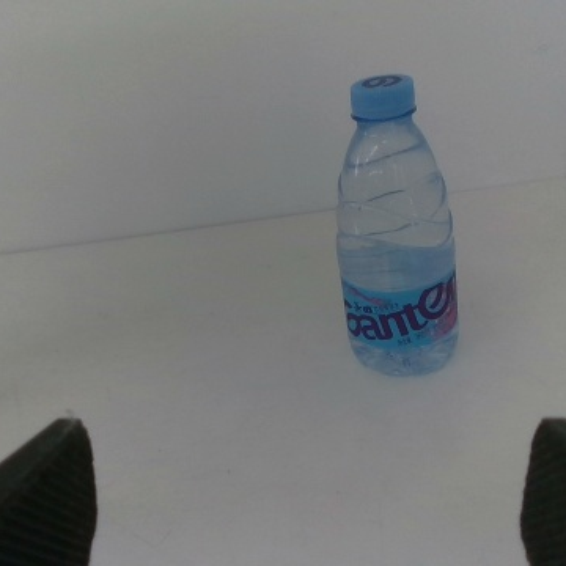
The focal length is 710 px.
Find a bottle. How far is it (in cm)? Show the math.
Position in the image: (392, 213)
Edge pixels: (386, 75), (401, 375)
Apparent size = √((401 − 386)² + (375 − 75)²) = 300 px
Physical size ≈ 16.6 cm
Depth = focal length × physical size ÷ apparent size = 710 × 16.6 ÷ 300 = 39.3 cm
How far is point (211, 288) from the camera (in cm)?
54.5
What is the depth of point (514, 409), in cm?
37.5
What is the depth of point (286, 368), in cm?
43.8
